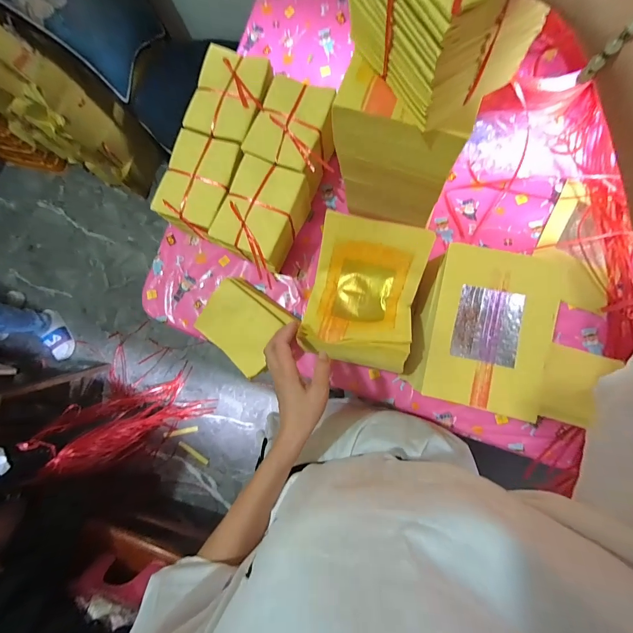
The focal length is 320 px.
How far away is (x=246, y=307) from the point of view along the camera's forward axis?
0.571m

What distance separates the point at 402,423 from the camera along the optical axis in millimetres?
495

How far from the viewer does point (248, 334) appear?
1.896ft

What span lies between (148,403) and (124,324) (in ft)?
1.180

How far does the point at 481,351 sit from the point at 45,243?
72.89 inches

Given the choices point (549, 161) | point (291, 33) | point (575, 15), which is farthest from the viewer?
point (291, 33)

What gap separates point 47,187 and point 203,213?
1447 mm

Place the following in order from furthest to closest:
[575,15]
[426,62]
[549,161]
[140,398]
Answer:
[140,398] → [549,161] → [426,62] → [575,15]

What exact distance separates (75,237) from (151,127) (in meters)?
0.686

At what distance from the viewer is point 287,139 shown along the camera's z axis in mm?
569

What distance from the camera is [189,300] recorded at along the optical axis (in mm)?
683

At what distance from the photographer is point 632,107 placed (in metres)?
0.208

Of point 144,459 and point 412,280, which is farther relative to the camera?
point 144,459

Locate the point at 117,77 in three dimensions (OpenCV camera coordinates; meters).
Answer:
(-0.616, -0.741, 1.002)

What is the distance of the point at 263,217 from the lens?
21.57 inches

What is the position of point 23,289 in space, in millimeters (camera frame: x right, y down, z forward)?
(-1317, -121, 1453)

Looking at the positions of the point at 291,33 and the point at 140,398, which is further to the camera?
the point at 140,398

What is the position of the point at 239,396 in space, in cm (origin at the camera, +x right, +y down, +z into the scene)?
(-33.3, 34.7, 140.0)

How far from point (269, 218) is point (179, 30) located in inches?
42.48

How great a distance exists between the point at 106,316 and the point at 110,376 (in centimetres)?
27.0

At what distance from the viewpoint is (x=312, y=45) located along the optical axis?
0.722m

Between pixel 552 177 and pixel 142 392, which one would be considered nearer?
pixel 552 177

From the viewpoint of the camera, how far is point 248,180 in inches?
22.34
